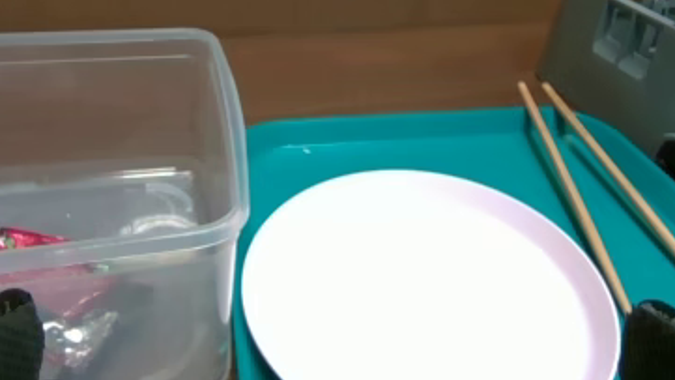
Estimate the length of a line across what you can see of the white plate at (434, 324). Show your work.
True size: about 18.6 cm
Opposite edges: (244, 306), (612, 306)
Apparent size = 612 - 244 = 368 px
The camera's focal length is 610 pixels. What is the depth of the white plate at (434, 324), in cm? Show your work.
Depth = focal length * true size / apparent size = 610 * 18.6 / 368 = 30.8 cm
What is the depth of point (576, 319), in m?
0.309
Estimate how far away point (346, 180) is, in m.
0.370
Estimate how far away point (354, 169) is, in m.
0.424
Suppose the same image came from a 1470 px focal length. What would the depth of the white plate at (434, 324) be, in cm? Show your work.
Depth = focal length * true size / apparent size = 1470 * 18.6 / 368 = 74.3 cm
